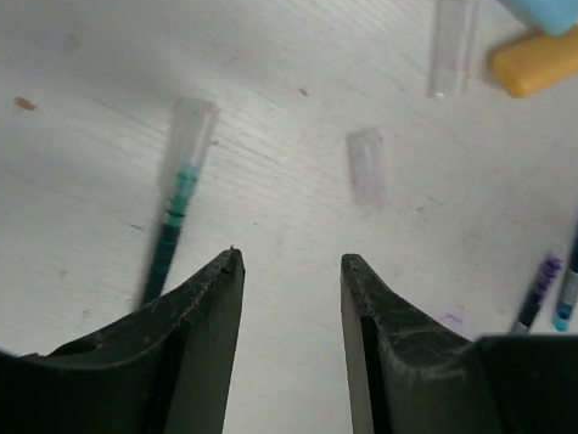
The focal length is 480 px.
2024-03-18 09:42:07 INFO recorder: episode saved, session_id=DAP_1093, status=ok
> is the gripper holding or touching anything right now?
it doesn't look like it's holding anything, the fingers are open and empty.
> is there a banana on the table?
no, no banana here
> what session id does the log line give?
the session id is DAP_1093.
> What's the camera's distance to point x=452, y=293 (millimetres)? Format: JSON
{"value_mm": 298}
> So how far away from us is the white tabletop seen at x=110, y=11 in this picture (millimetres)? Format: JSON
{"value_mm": 166}
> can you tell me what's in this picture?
a dark two-fingered gripper is over a scuffed white surface with a clear-capped pen with a teal band, some clear caps, a couple of other pens and an orange and blue object scattered around.
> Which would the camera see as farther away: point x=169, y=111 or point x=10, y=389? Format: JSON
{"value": "point x=169, y=111"}
